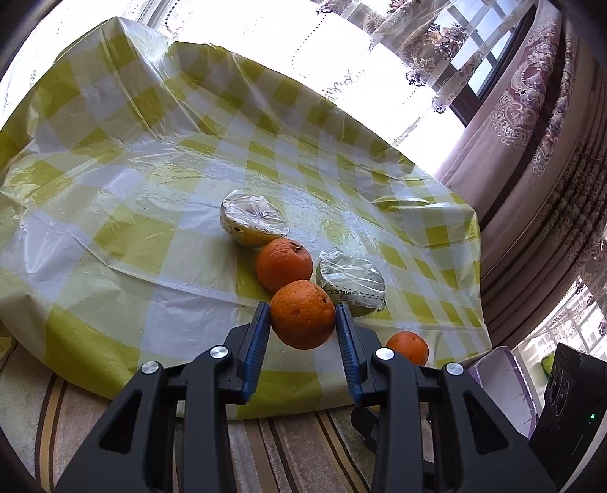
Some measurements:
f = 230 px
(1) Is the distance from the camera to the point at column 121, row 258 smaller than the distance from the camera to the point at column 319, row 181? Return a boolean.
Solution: true
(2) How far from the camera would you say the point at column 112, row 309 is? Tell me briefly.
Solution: Somewhere near 9.6 centimetres.
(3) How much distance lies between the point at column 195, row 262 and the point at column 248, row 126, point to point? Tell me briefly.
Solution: About 41.4 centimetres.
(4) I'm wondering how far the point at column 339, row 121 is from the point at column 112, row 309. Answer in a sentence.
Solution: That's roughly 66.5 centimetres.
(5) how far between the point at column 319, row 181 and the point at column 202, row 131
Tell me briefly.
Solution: Looks like 25.4 centimetres.
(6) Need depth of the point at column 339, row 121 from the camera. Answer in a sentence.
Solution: I'd estimate 58.4 centimetres.
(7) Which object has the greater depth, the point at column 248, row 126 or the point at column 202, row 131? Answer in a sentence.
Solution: That's the point at column 248, row 126.
